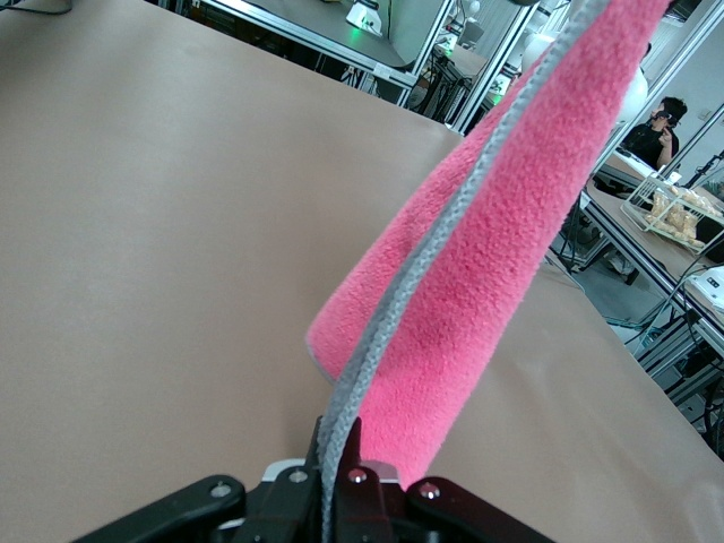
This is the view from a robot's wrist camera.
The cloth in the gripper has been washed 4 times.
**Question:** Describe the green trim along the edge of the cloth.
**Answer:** The trim along the edge of the cloth is grey, not green.

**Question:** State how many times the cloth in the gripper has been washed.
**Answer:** The cloth has been washed 4 times.

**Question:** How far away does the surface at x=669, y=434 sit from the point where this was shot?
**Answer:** ~69 cm

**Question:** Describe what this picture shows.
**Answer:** A black gripper holds a pink cloth with grey edging above a plain beige-brown table, with metal-framed workstations and a person in the background.

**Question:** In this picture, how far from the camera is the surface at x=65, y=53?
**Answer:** ~80 cm

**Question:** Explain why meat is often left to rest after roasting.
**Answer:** Resting lets the juices settle back through the meat, so less runs out when it is carved.

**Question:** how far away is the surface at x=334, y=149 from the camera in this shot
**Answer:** ~99 cm

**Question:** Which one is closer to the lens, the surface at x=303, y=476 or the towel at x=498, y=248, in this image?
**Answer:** the surface at x=303, y=476

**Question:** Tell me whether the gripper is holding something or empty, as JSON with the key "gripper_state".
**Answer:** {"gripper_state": "holding something"}

